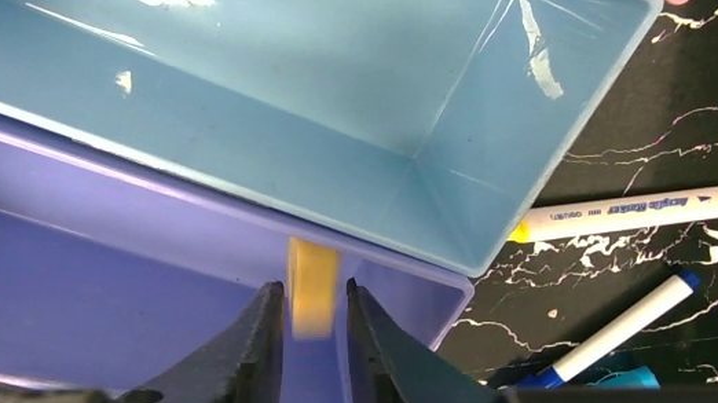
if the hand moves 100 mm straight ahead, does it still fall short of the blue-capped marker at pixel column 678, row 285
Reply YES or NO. NO.
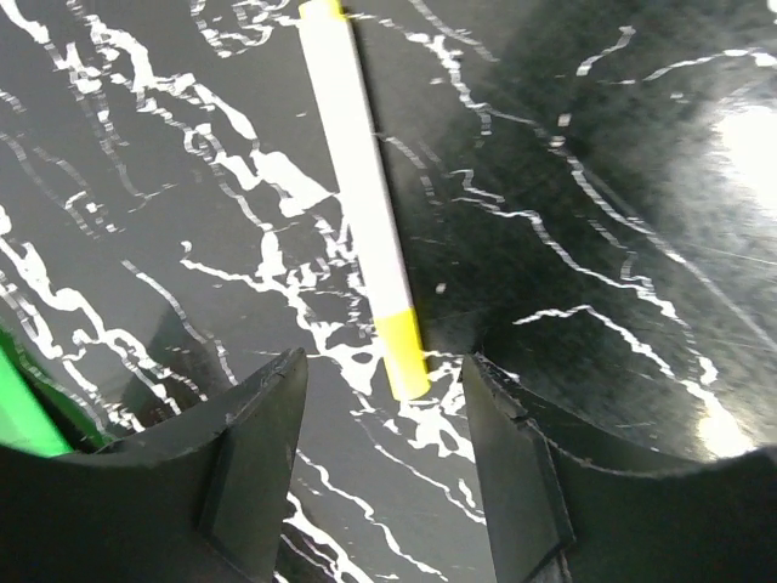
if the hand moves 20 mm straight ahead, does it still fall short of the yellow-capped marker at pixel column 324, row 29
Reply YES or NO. YES.
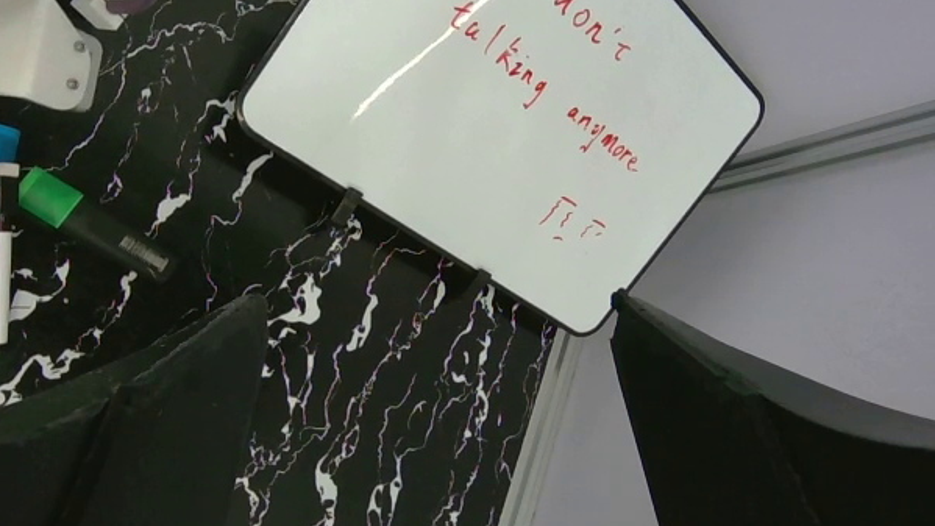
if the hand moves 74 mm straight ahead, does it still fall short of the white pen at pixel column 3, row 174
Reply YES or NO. YES.
